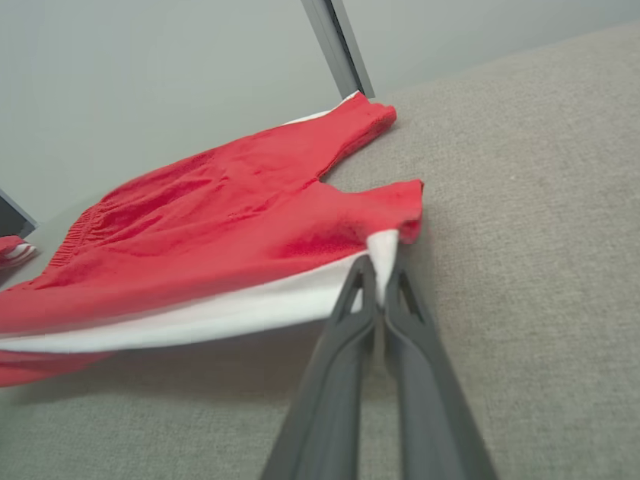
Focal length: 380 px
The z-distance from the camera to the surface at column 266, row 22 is 26.8 inches.
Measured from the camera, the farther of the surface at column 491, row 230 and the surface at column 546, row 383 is the surface at column 491, row 230.
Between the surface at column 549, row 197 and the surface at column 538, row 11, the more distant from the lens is the surface at column 538, row 11.
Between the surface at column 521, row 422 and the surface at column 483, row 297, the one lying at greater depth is the surface at column 483, row 297.
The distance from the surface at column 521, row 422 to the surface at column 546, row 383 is 0.7 inches.
